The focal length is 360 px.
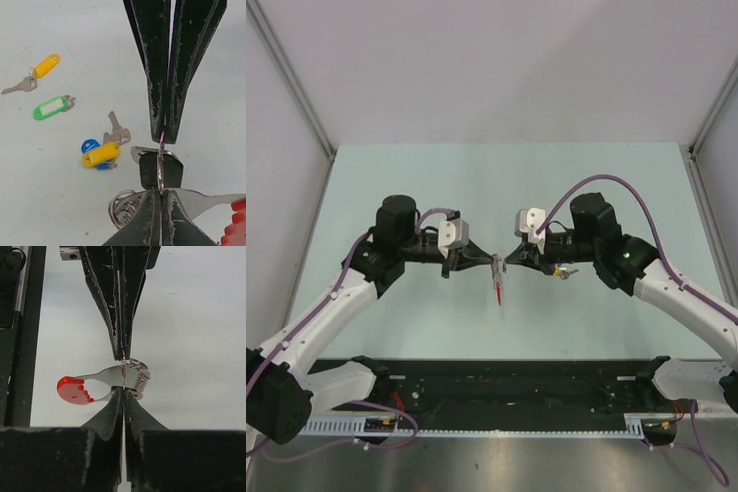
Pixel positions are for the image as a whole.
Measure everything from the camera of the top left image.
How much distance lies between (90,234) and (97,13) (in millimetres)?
357

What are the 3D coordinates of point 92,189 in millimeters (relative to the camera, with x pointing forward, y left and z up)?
(426, 35, -78)

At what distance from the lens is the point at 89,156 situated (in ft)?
1.46

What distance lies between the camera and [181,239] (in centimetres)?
9.0

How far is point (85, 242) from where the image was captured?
39.2 centimetres

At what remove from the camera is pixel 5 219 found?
0.43 m

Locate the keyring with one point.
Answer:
(125, 204)

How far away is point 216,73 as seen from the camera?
48.0 cm

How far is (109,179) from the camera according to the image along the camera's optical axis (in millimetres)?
427

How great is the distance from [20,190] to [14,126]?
99 mm

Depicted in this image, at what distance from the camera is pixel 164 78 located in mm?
151

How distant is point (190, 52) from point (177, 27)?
1.1 centimetres

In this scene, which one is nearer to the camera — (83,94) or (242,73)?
(242,73)

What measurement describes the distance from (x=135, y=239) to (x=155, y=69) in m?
0.08

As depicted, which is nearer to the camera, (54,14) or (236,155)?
(236,155)

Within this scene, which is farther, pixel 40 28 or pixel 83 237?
pixel 40 28

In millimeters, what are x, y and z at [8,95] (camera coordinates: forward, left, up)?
(538, 160, 37)

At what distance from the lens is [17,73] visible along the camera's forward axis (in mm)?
559
